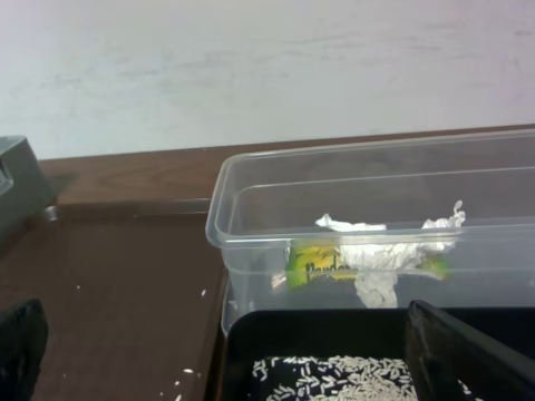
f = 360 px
What is the lateral distance, with direction, from the gripper tips to the brown tray at pixel <117, 263>?
Answer: left: 11.2 centimetres
What advance is still needed to bring the fingertips level with the brown tray at pixel <117, 263>?
Answer: ~25.3 centimetres
